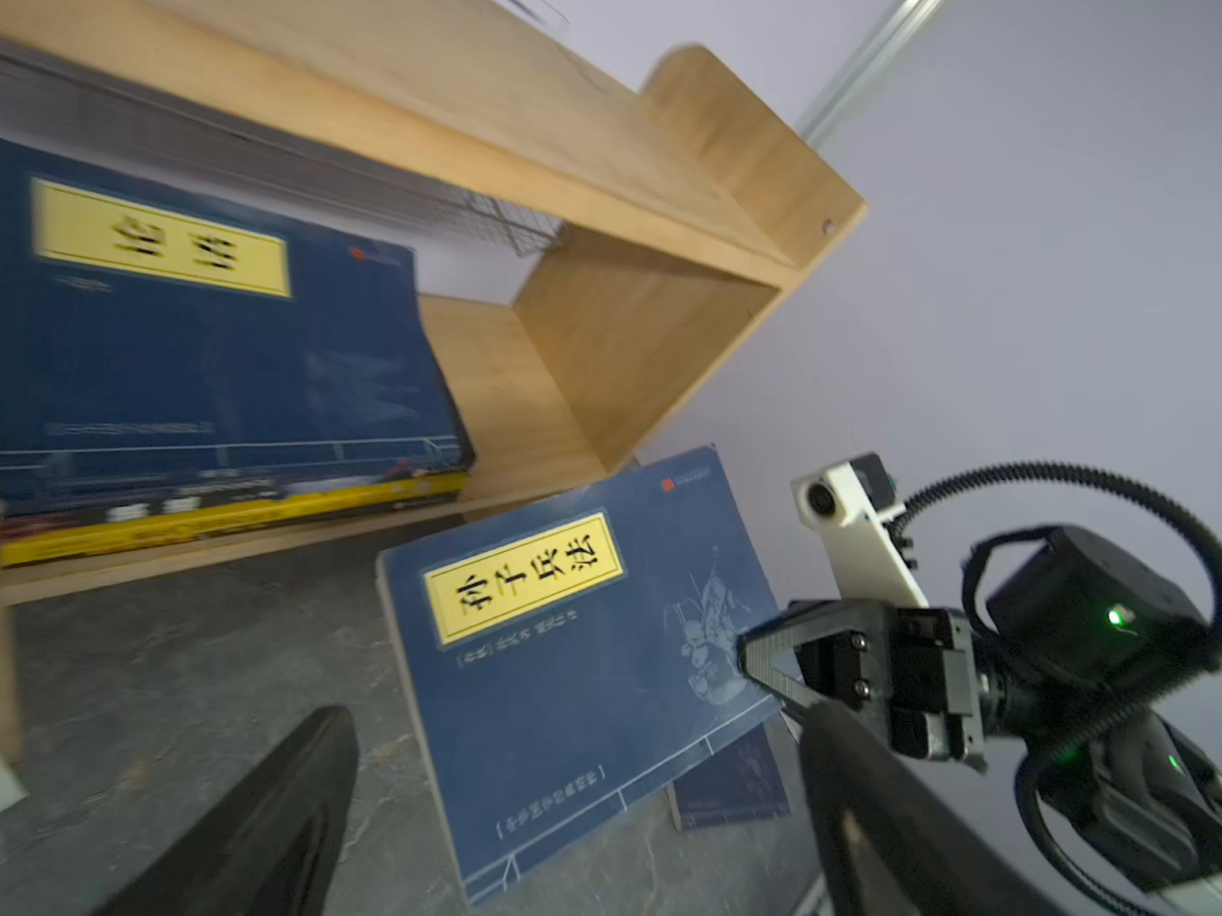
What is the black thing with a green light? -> It is a robot arm with a gripper.
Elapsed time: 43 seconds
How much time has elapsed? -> 43 seconds
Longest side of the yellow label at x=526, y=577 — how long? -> 3.4 inches or so.
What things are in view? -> Books, a wooden shelf, a robot arm with a gripper, cables
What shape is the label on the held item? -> The label is rectangular.
